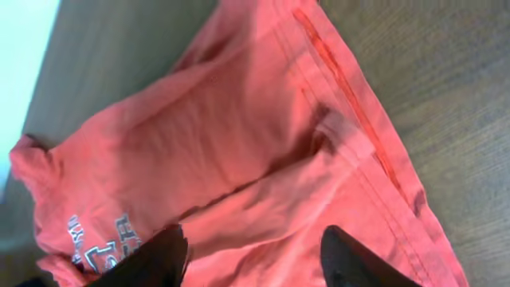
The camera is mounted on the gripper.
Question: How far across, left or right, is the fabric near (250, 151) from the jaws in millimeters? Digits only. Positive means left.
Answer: 3

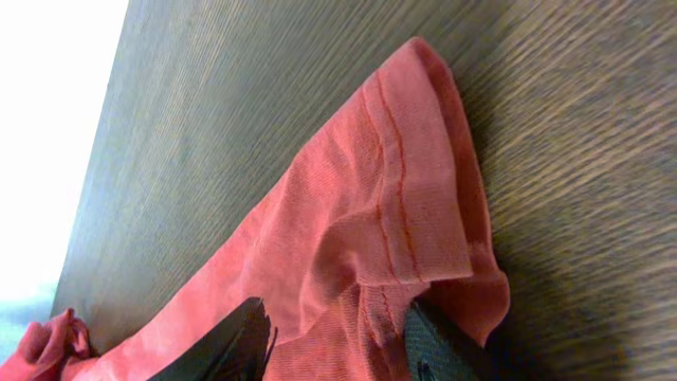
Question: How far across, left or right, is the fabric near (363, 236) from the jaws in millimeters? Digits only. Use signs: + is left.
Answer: -8

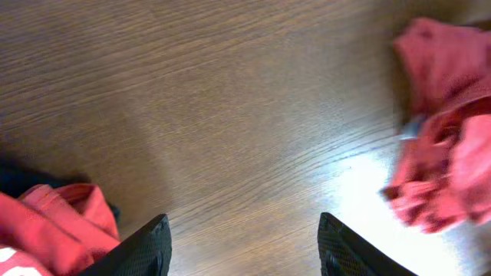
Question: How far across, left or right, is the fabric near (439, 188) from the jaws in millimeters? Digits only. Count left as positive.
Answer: -256

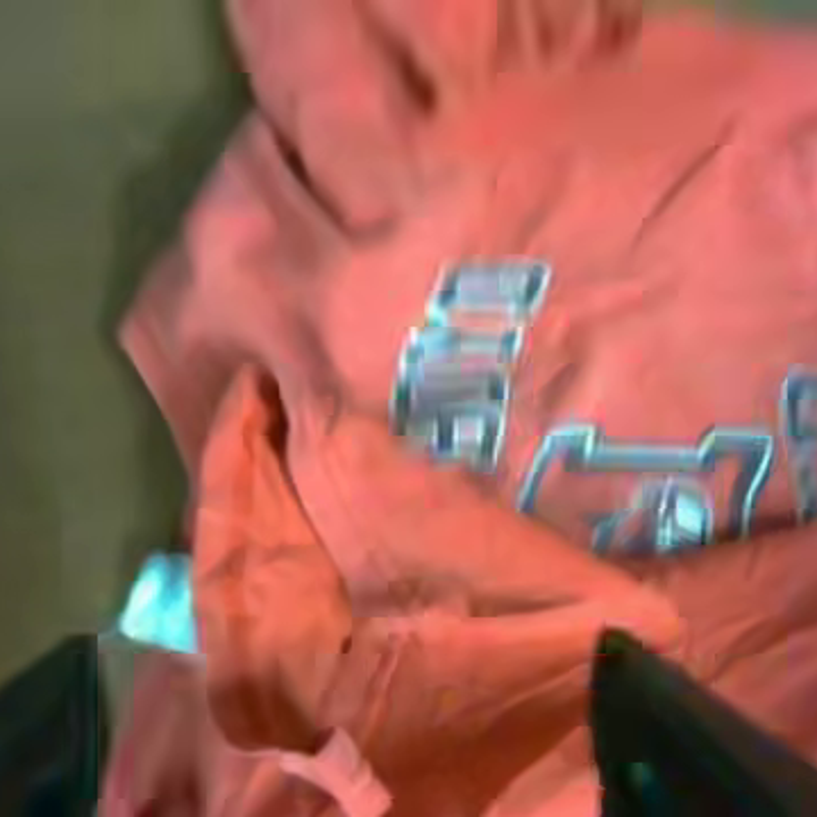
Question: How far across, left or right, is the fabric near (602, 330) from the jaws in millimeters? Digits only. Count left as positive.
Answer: -101

